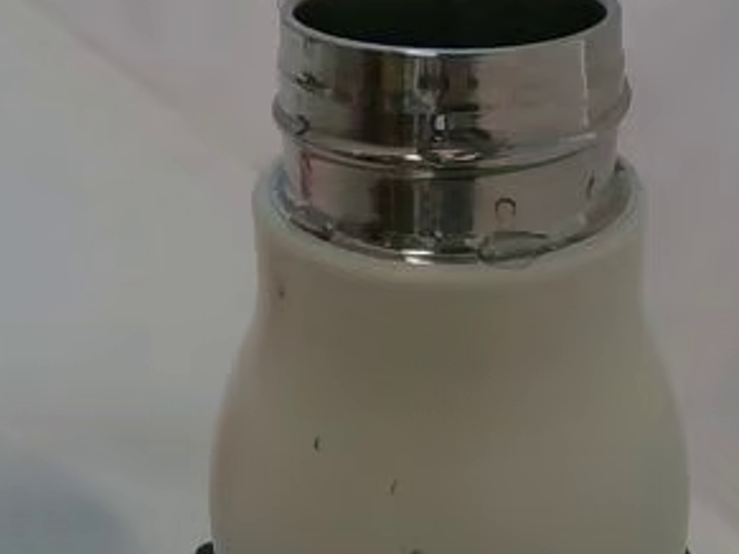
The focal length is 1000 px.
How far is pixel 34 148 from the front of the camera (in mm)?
517

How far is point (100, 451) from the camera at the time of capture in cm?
36.7

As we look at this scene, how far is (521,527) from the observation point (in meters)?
0.119

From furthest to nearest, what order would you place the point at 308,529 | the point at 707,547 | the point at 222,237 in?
1. the point at 222,237
2. the point at 707,547
3. the point at 308,529

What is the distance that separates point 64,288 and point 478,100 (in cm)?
36.2

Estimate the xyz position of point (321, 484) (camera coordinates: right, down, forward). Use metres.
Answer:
(-0.006, 0.025, 0.122)

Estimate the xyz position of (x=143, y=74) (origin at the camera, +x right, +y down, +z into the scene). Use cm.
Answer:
(-13.6, -12.2, 60.5)

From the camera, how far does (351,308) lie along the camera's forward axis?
112 mm

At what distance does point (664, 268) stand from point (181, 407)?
0.738 feet

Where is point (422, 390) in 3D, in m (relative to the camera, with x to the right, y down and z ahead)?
(0.006, 0.013, 0.113)

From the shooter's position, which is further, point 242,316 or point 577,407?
point 242,316

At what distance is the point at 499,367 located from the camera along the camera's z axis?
112mm

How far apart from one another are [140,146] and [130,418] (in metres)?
0.216

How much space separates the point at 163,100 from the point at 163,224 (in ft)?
0.426

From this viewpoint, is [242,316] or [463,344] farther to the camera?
[242,316]

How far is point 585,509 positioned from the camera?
12.1 cm

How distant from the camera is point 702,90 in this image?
42.2 centimetres

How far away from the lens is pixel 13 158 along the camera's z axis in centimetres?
50.3

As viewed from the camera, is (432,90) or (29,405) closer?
(432,90)

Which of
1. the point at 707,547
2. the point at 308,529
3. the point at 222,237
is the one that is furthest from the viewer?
the point at 222,237

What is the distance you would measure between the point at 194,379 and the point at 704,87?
24.8 cm

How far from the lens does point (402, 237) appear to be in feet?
0.357
